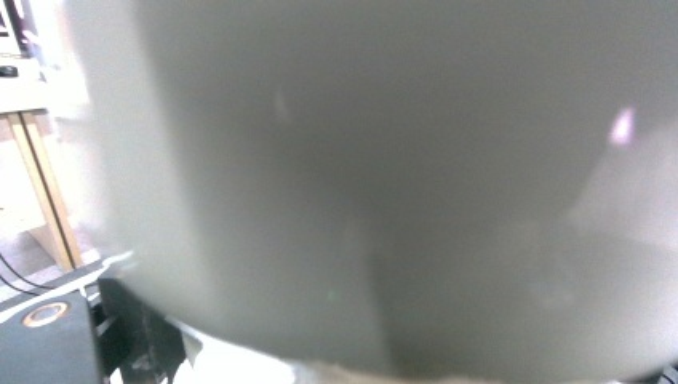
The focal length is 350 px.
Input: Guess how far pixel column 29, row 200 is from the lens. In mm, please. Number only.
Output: 1221
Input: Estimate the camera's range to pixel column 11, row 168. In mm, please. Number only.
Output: 1155
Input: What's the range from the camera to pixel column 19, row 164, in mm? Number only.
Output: 1166
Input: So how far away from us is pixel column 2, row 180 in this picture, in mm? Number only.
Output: 1145
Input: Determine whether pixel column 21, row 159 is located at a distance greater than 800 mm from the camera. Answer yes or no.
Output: yes
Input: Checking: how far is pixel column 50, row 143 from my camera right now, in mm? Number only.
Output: 1210
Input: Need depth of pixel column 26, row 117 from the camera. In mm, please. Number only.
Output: 1139
